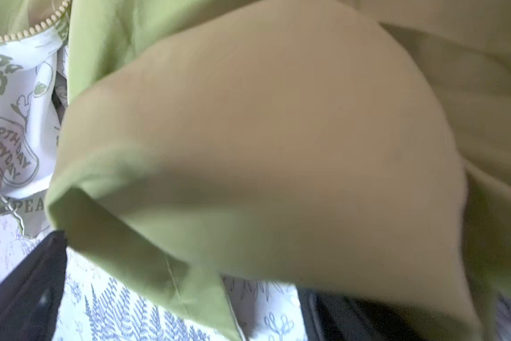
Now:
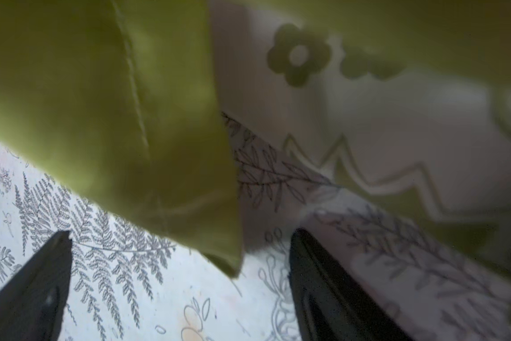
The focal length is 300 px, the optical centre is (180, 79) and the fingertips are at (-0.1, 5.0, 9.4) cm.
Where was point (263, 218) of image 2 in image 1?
[261, 306]
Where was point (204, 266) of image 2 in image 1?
out of view
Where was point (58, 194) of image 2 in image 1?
[119, 301]
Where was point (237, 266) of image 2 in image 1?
[240, 339]
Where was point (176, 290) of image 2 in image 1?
out of view
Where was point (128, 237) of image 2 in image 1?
[175, 333]
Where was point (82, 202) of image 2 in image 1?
[139, 305]
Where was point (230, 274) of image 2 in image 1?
out of view
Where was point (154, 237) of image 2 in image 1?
[194, 330]
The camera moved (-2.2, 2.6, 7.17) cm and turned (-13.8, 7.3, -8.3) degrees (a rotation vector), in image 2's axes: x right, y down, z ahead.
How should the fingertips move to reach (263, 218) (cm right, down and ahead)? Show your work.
Same point in image 1: (261, 306)
Lens distortion: small
With the camera's turn undone = (261, 306) rotated by (13.8, -7.3, 8.3) degrees = (190, 211)
Disparity in x = 190 - 263 = -73 px
Pixels from centre = 190 - 180 = 10 px
Depth = (focal length * move right - pixels from centre * move ahead) / disparity = (300 * (-2.2) - 10 * 7.17) / (-73) = (-660 - 71.7) / (-73) = -731.7 / (-73) = 10.0 cm
Right of the camera ≈ 2.8 cm
Down from the camera ≈ 4.3 cm
Offset = (right, down, depth) - fingertips = (2.8, 4.3, 10.0) - (-0.1, 5.0, 9.4) = (2.9, -0.7, 0.6) cm
Between the fingers? maybe
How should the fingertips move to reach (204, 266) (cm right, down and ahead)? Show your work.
Same point in image 1: out of view, so can't triangulate
Depth by eye ≈ 12.1 cm
Right of the camera ≈ 1.0 cm
Down from the camera ≈ 7.1 cm
Offset = (right, down, depth) - fingertips = (1.0, 7.1, 12.1) - (-0.1, 5.0, 9.4) = (1.1, 2.1, 2.7) cm
Between the fingers? no
